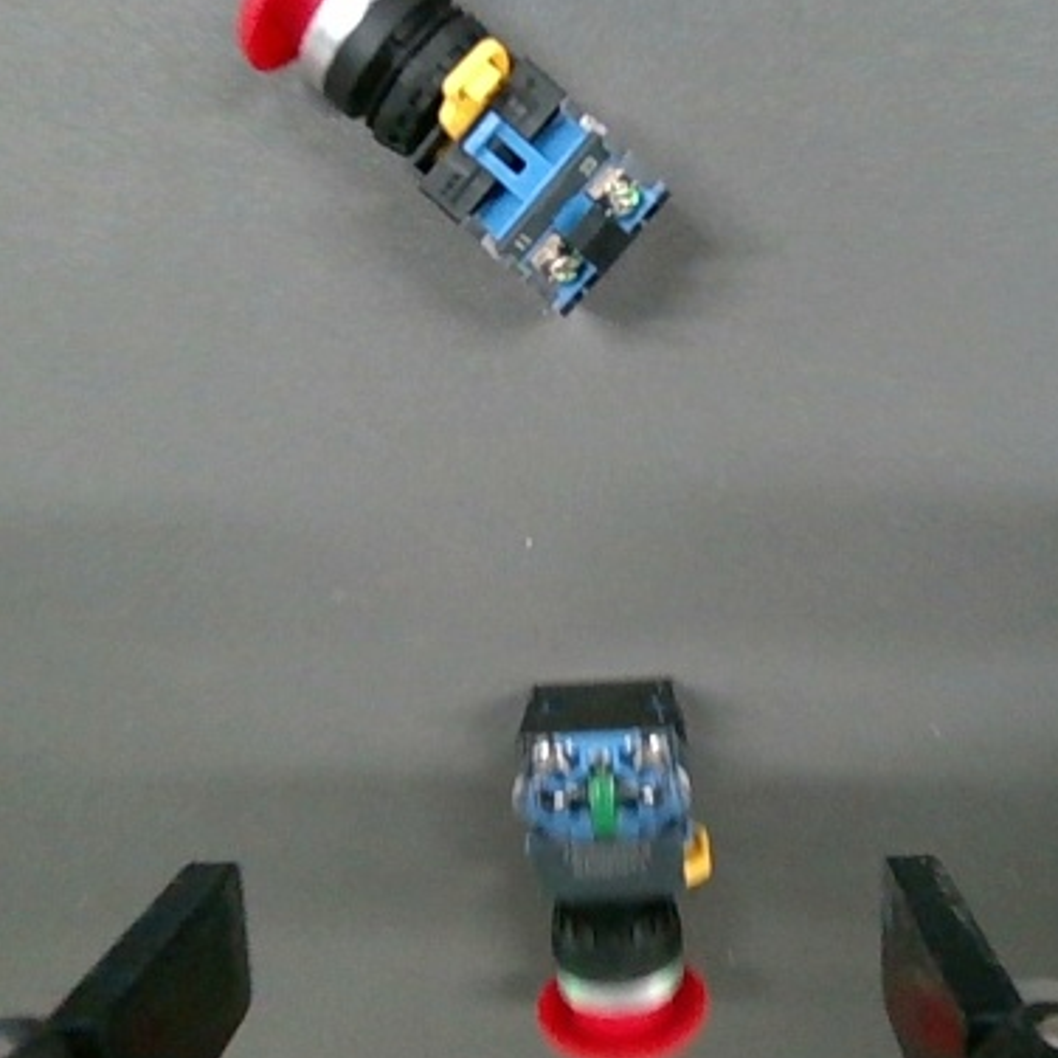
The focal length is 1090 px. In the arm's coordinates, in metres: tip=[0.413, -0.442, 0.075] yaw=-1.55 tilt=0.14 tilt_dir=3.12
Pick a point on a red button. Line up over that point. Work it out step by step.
Red button: at (612, 868)
Where the gripper would land: (587, 759)
Error right in the image: about 0.004 m
Error up in the image: about -0.024 m
Image right, in the arm's axes = (cos(yaw), sin(yaw)) = (cos(-1.55), sin(-1.55)) = (0.021, -1.000)
Image up, in the arm's axes = (-sin(yaw), cos(yaw)) = (1.000, 0.021)
Move = error right * image right + error up * image up = 0.004 * (0.021, -1.000) + (-0.024) * (1.000, 0.021) = (-0.024, -0.005) m
New position = tip + move = (0.413, -0.442) + (-0.024, -0.005) = (0.389, -0.447) m
Distance to move = sqrt((-0.024)^2 + (-0.005)^2) = 0.025 m
Lined up before the move (within 0.02 m)? 0.025 >= 0.02, so no
